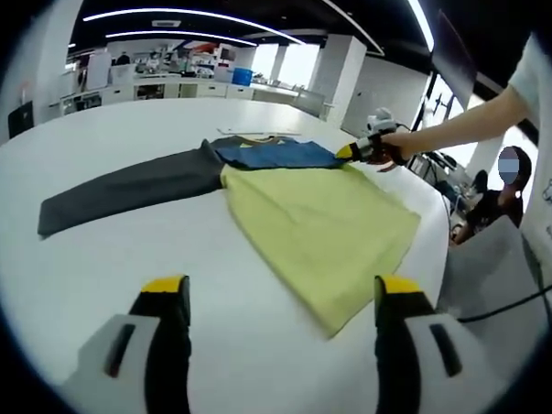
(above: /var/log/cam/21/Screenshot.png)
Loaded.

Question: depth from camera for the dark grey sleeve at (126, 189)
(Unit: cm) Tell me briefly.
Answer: About 22.0 cm from the camera.

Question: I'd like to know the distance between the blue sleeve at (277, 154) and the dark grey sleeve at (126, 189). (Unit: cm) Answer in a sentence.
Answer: My estimate is 31.6 cm.

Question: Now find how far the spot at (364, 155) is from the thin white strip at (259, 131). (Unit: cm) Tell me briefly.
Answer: About 31.0 cm.

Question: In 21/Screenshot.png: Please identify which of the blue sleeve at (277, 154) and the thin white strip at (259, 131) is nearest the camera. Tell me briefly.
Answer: The blue sleeve.

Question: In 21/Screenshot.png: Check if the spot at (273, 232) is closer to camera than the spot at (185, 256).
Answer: No

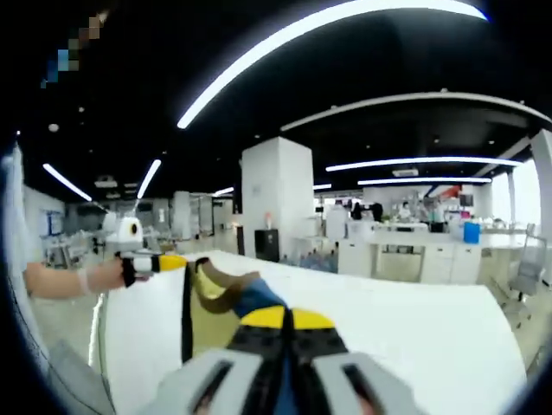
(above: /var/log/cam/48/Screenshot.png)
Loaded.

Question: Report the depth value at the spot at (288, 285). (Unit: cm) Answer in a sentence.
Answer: I'd say 88.7 cm.

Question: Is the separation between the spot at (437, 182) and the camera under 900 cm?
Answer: Yes

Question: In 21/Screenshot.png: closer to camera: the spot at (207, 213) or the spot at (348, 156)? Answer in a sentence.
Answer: The spot at (207, 213) sits closer.

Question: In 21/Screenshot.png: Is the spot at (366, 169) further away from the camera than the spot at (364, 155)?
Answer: Yes

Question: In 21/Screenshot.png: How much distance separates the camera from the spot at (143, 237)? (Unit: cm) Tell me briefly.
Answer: About 17.5 cm.

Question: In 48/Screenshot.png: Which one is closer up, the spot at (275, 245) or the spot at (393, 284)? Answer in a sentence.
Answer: The spot at (393, 284) is closer to the camera.

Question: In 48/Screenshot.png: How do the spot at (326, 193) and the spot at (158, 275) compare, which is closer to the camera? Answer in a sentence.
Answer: It's the spot at (158, 275).

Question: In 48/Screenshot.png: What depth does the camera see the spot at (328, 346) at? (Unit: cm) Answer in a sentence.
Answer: It's roughly 6.0 cm from the lens.

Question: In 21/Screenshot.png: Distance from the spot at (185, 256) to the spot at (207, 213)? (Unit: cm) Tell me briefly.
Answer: approx 7.0 cm

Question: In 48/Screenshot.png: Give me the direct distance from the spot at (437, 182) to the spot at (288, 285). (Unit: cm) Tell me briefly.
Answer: Straight line: 659.8 cm.

